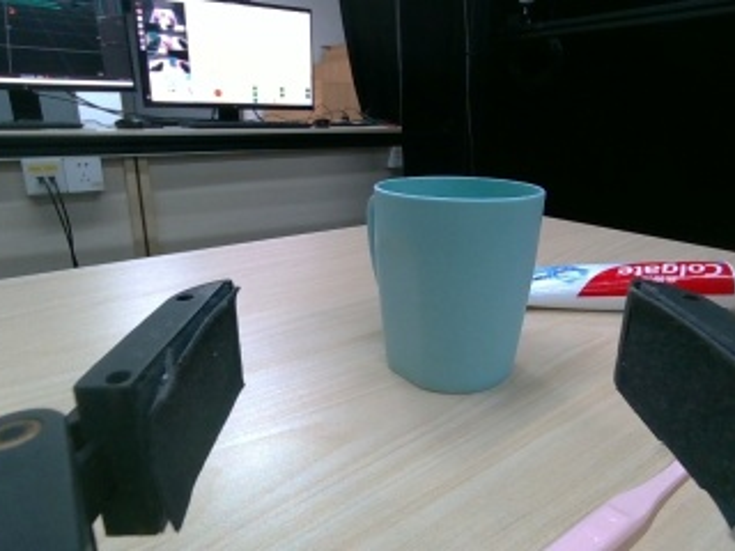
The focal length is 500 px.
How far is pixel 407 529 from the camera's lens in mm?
171

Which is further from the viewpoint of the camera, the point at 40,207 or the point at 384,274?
the point at 40,207

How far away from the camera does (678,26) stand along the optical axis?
3.527ft

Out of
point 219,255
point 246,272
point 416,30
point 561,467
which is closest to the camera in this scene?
point 561,467

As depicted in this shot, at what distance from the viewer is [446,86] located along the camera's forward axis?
142.3cm

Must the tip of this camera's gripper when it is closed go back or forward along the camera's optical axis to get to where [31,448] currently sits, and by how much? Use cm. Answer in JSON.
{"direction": "back", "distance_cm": 5.6}

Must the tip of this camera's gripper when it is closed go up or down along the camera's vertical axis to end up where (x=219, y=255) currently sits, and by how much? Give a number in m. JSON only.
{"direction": "up", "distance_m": 0.026}

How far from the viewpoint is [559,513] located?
17.8 cm

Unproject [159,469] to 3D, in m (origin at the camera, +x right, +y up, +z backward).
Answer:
(-0.027, -0.026, -0.066)

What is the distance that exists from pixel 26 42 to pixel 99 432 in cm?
177.4

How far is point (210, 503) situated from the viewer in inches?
7.19

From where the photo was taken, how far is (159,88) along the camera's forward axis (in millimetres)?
1596

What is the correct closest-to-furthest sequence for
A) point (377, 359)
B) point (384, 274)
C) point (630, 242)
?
1. point (384, 274)
2. point (377, 359)
3. point (630, 242)

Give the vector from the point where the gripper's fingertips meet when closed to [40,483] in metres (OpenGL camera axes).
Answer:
(-0.046, -0.015, 0.061)

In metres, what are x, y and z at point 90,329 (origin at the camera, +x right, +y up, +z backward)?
(-0.183, -0.036, -0.331)

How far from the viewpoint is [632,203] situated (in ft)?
3.931

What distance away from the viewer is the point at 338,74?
2.965 m

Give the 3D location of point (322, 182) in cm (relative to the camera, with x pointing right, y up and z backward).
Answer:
(-14.8, 31.1, -166.7)

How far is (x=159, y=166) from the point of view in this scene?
4.445 ft

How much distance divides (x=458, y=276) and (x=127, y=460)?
182 millimetres

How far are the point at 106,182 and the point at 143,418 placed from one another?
1.412m

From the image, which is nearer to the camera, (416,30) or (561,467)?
(561,467)

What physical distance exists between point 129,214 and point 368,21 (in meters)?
1.120

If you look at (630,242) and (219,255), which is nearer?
(219,255)

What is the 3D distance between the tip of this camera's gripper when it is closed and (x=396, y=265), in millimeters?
131

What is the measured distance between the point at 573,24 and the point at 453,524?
55.77 inches

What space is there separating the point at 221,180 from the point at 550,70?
3.242 ft
